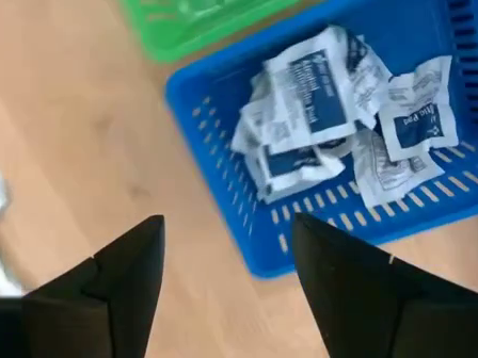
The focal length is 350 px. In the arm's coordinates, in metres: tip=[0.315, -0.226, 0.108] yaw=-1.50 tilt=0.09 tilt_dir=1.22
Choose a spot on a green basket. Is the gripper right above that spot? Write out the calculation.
Green basket: pixel (188, 7)
Spot straight below the gripper: (225, 163)
Offset right in the picture ≈ -0.022 m
Offset up in the picture ≈ 0.076 m
Picture right, in the arm's axes = (cos(yaw), sin(yaw)) = (cos(-1.50), sin(-1.50)) = (0.071, -0.997)
Picture up, in the arm's axes = (-sin(yaw), cos(yaw)) = (0.997, 0.071)
Move = offset right · picture right + offset up · picture up = -0.022 · (0.071, -0.997) + 0.076 · (0.997, 0.071) = (0.074, 0.027) m
Goal = tip + move = (0.315, -0.226) + (0.074, 0.027) = (0.389, -0.199) m
Length of the move = √(0.074² + 0.027²) = 0.079 m
Lined up (within 0.02 m)? 0.079 ≥ 0.02, so no
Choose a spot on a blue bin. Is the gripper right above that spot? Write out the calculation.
Blue bin: pixel (425, 16)
Spot straight below the gripper: (225, 163)
Offset right in the picture ≈ 0.101 m
Offset up in the picture ≈ 0.071 m
Picture right, in the arm's axes = (cos(yaw), sin(yaw)) = (cos(-1.50), sin(-1.50)) = (0.071, -0.997)
Picture up, in the arm's axes = (-sin(yaw), cos(yaw)) = (0.997, 0.071)
Move = offset right · picture right + offset up · picture up = 0.101 · (0.071, -0.997) + 0.071 · (0.997, 0.071) = (0.078, -0.096) m
Goal = tip + move = (0.315, -0.226) + (0.078, -0.096) = (0.393, -0.322) m
Length of the move = √(0.078² + (-0.096)²) = 0.124 m
Lined up (within 0.02 m)? 0.124 ≥ 0.02, so no
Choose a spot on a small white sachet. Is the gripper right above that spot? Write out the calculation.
Small white sachet: pixel (416, 113)
Spot straight below the gripper: (225, 163)
Offset right in the picture ≈ 0.101 m
Offset up in the picture ≈ 0.023 m
Picture right, in the arm's axes = (cos(yaw), sin(yaw)) = (cos(-1.50), sin(-1.50)) = (0.071, -0.997)
Picture up, in the arm's axes = (-sin(yaw), cos(yaw)) = (0.997, 0.071)
Move = offset right · picture right + offset up · picture up = 0.101 · (0.071, -0.997) + 0.023 · (0.997, 0.071) = (0.030, -0.099) m
Goal = tip + move = (0.315, -0.226) + (0.030, -0.099) = (0.345, -0.325) m
Length of the move = √(0.030² + (-0.099)²) = 0.103 m
Lined up (within 0.02 m)? 0.103 ≥ 0.02, so no
